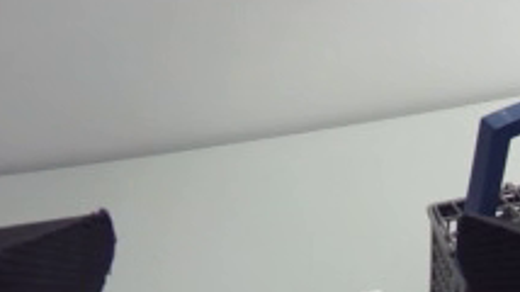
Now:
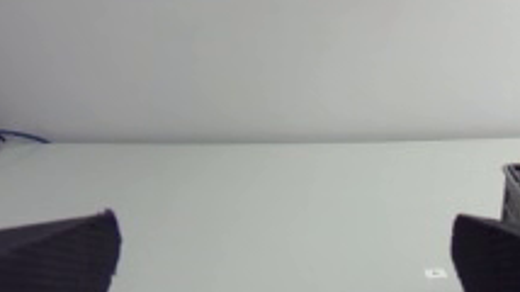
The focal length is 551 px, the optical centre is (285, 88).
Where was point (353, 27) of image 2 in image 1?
[267, 20]
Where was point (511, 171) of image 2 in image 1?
[435, 214]
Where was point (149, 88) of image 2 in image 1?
[67, 109]
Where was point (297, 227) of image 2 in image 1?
[231, 254]
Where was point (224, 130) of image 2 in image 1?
[149, 140]
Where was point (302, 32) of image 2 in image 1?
[214, 32]
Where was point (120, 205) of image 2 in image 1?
hidden
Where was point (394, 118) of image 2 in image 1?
[320, 105]
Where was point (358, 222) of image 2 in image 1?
[292, 240]
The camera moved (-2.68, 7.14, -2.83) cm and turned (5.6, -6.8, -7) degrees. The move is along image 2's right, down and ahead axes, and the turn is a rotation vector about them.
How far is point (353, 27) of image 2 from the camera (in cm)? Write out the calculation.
Same point in image 1: (267, 20)
Lens distortion: small
Without the rotation = (267, 20) rotated by (-5.6, 6.8, 7) degrees = (337, 76)
Shift in y = 76 - 27 = 49 px
Pixels from centre = 76 - 88 = -12 px
Depth = (focal length · move down - pixels from centre · move ahead) / shift = (551 · 7.14 - (-12) · (-2.83)) / 49 = (3934.14 - 33.96) / 49 = 3900.18 / 49 = 79.6 cm
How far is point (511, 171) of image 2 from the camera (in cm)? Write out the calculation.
Same point in image 1: (435, 214)
Lens distortion: too large to triangulate
Depth ≈ 34.4 cm
